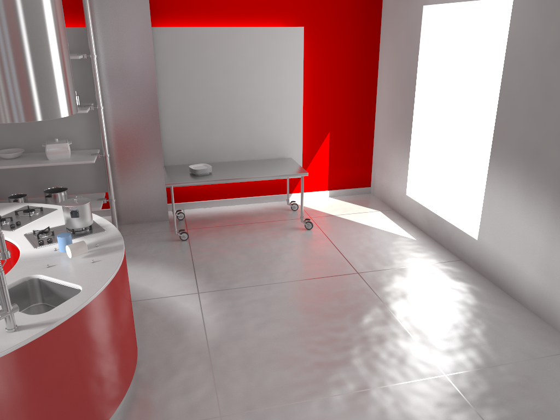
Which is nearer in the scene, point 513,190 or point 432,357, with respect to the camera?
point 432,357

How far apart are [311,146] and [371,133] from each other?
84 cm

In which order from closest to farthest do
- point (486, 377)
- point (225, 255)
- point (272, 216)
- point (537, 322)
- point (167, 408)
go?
point (167, 408), point (486, 377), point (537, 322), point (225, 255), point (272, 216)

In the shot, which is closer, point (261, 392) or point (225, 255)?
point (261, 392)

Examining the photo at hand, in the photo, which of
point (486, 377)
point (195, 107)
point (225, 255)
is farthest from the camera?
point (195, 107)

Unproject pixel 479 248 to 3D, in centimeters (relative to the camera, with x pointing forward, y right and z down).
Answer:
(455, 187, 36)

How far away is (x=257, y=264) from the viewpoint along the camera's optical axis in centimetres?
478

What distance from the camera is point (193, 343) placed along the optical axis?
3573mm

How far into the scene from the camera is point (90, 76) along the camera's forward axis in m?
5.21

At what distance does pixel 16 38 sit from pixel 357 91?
438cm

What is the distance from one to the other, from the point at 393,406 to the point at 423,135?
11.5ft

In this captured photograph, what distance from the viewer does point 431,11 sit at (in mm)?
5154

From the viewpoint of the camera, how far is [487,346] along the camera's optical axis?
352 cm

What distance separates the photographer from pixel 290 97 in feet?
19.1

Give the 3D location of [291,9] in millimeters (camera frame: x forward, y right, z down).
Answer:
(5760, 133, -2381)

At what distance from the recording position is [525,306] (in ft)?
13.2

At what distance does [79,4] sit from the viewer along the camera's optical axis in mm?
5215

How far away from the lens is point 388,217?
19.5 feet

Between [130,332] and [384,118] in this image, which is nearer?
[130,332]

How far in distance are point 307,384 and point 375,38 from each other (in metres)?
4.56

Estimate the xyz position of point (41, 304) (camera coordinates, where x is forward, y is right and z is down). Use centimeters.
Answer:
(277, -136, 54)

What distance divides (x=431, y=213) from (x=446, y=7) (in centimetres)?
220

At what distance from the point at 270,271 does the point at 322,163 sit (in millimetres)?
2338
